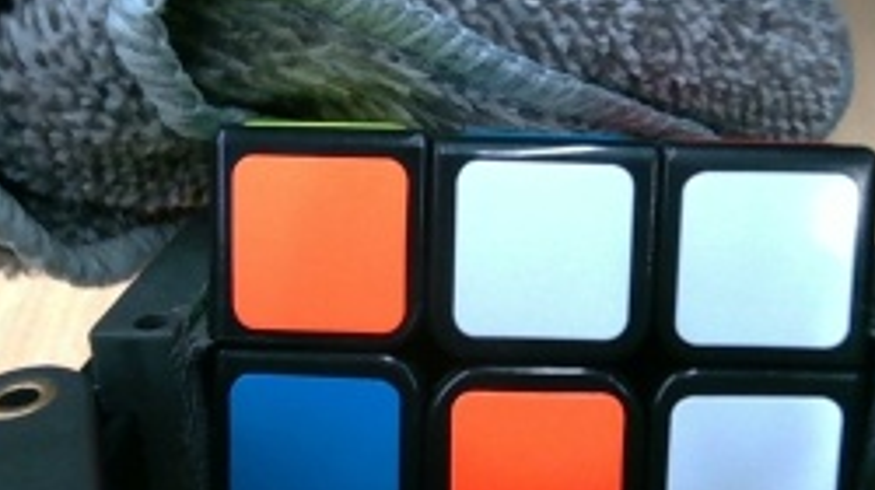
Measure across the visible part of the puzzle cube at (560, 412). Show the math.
Actual size ~ 6.5 cm
Opposite edges: (211, 406), (858, 418)
Size in the image = sqrt((858 - 211)**2 + (418 - 406)**2) = 647 px
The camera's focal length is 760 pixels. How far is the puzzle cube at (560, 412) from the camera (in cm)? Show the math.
Distance from the camera = focal length * actual size / size in the image = 760 * 6.5 / 647 = 7.6 cm
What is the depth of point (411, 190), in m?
0.074
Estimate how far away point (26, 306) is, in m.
0.245
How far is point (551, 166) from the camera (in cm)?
7.3
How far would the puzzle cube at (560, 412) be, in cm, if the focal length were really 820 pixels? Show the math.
Distance from the camera = focal length * actual size / size in the image = 820 * 6.5 / 647 = 8.2 cm
